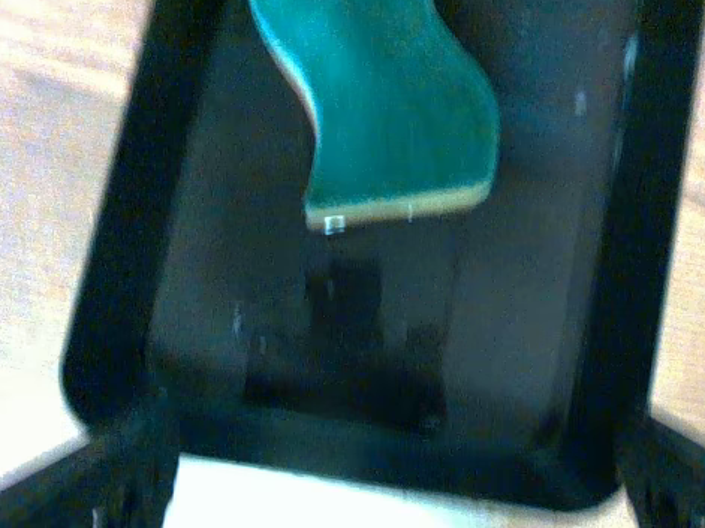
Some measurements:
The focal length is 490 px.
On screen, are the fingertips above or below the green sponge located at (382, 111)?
below
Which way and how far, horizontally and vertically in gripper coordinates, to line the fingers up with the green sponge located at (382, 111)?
0.5 centimetres left and 4.4 centimetres up
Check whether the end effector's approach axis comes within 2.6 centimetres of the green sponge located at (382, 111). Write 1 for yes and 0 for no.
0
